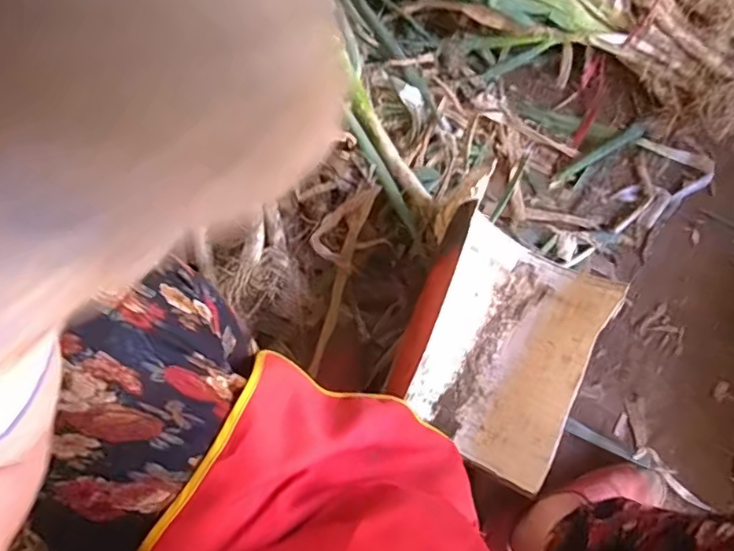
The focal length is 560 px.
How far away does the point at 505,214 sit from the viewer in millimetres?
880

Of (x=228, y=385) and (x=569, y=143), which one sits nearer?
(x=228, y=385)

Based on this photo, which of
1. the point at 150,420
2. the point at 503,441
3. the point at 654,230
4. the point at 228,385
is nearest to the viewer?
the point at 150,420

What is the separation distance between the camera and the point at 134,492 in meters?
0.38

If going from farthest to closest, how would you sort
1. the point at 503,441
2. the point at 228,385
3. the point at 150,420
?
the point at 503,441 → the point at 228,385 → the point at 150,420

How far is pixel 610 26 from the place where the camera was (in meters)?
0.86

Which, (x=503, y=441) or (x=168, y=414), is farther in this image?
(x=503, y=441)

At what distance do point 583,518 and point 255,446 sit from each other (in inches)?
16.03

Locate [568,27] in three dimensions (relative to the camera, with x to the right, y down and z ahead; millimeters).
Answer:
(314, -386, 869)

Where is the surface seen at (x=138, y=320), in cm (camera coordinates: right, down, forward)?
(-15.1, 3.0, 36.8)

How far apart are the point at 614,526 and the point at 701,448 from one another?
0.892 feet

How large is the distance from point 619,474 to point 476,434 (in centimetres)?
19.3

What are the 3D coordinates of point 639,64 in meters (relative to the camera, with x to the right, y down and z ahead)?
(0.431, -0.333, 0.880)

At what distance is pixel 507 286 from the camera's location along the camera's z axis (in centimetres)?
83.6

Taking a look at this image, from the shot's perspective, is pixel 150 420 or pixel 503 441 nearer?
pixel 150 420

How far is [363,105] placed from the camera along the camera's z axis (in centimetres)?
85.6

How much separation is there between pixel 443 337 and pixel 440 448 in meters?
0.21

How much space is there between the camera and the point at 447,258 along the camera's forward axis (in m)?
0.65

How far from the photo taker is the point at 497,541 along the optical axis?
2.357 feet

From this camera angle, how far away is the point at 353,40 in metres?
0.90

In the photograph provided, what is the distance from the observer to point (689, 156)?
92.2 centimetres

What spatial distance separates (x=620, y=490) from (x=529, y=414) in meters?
0.14

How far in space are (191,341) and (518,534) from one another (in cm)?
49.2
